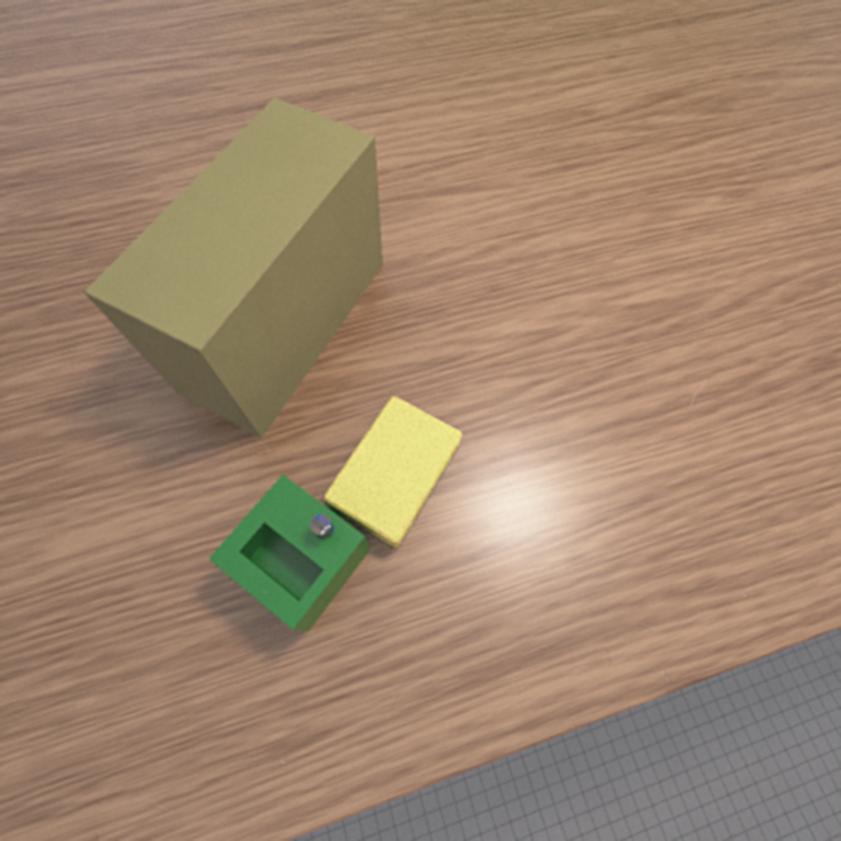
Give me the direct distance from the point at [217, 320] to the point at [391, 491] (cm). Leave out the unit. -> 17
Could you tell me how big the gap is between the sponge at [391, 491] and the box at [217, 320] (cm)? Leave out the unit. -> 8
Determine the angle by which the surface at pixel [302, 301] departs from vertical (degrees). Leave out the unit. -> 0
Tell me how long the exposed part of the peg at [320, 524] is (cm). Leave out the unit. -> 2
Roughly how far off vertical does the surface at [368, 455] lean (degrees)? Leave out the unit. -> 90
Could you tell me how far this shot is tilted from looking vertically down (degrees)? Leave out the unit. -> 24
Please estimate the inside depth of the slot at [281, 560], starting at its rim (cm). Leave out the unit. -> 3
